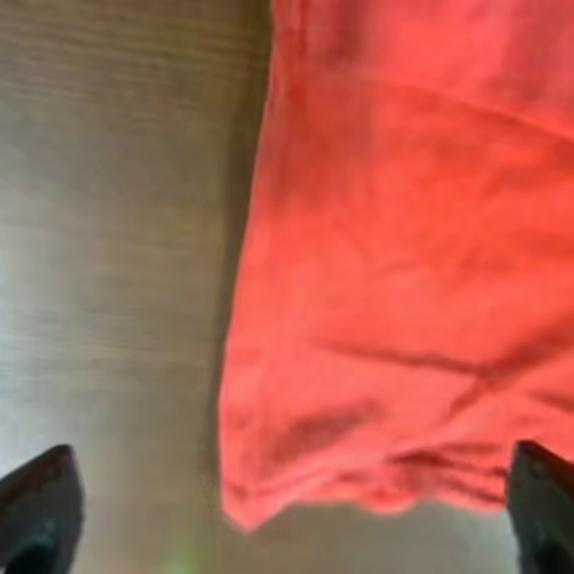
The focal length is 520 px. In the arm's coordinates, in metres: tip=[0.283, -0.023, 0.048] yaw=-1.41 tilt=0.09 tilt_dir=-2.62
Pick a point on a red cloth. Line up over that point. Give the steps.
Red cloth: pixel (525, 271)
Spot straight below the gripper: (289, 301)
Offset right in the picture ≈ 0.066 m
Offset up in the picture ≈ 0.008 m
Picture right, in the arm's axes = (cos(yaw), sin(yaw)) = (cos(-1.41), sin(-1.41)) = (0.160, -0.987)
Picture up, in the arm's axes = (-sin(yaw), cos(yaw)) = (0.987, 0.160)
Move = offset right × picture right + offset up × picture up = 0.066 × (0.160, -0.987) + 0.008 × (0.987, 0.160) = (0.018, -0.064) m
Target = tip + move = (0.283, -0.023) + (0.018, -0.064) = (0.301, -0.087) m
Length of the move = √(0.018² + (-0.064)²) = 0.066 m
Already lined up (within 0.02 m)? 0.066 ≥ 0.02, so no
